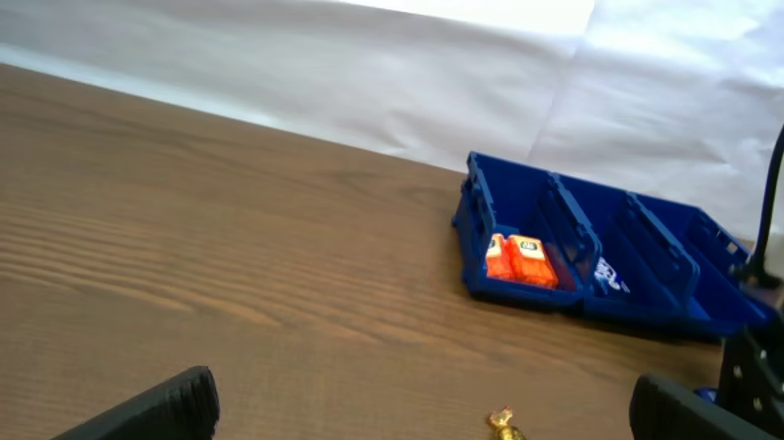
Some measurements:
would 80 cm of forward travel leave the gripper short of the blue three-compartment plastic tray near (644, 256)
no

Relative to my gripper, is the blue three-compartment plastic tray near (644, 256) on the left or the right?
right

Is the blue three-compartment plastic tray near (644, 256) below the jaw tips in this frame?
no

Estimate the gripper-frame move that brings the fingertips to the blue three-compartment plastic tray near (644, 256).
right by 21.5 cm; down by 13.9 cm; forward by 33.1 cm

